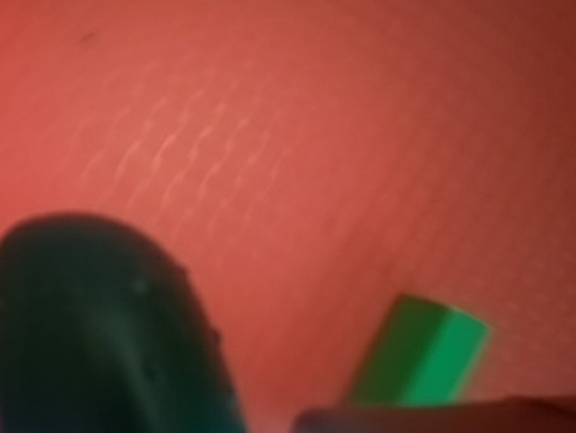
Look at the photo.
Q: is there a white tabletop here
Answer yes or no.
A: No.
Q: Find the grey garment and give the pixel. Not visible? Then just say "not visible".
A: not visible
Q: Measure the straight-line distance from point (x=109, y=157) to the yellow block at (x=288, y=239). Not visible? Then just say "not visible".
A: not visible
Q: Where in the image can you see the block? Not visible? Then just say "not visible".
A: (x=422, y=349)
